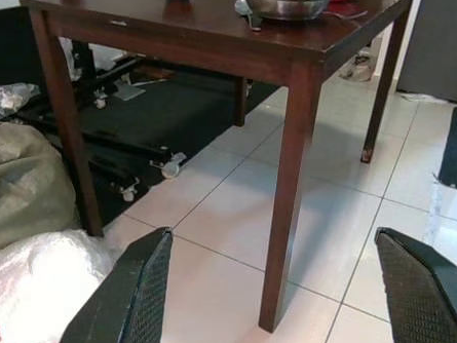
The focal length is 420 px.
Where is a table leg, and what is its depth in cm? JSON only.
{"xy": [53, 61], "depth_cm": 91.8}
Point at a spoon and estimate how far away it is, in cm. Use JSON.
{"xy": [242, 9], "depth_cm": 78.9}
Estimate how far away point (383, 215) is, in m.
1.350
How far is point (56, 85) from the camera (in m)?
0.942
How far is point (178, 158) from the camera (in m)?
1.454
